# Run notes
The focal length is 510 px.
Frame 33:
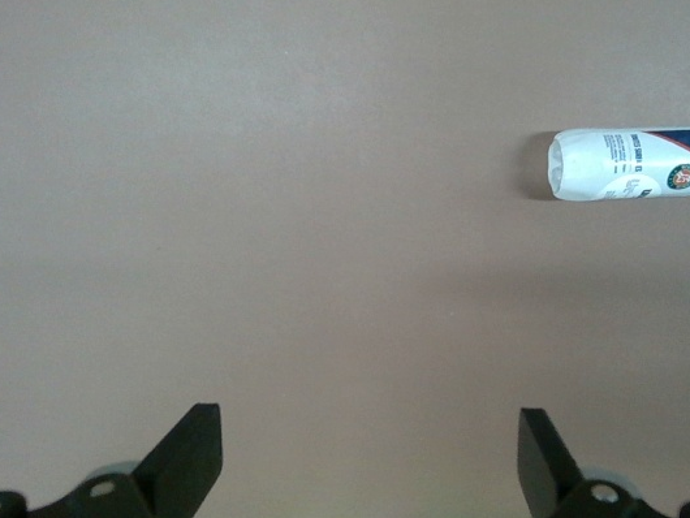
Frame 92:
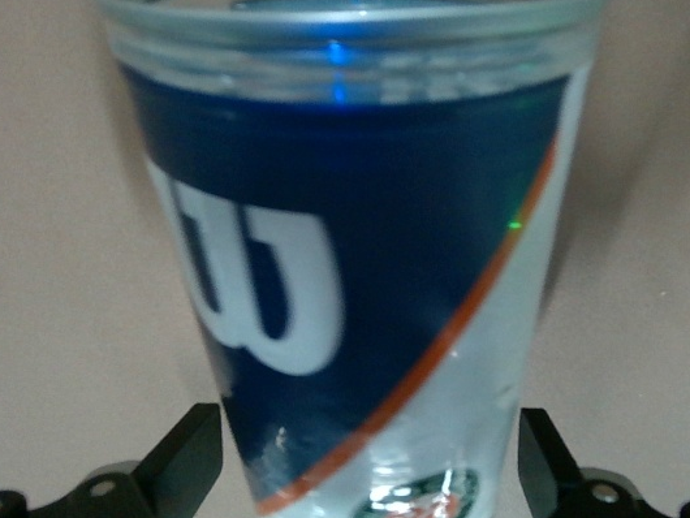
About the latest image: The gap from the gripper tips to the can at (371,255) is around 8.8 centimetres.
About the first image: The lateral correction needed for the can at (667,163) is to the right.
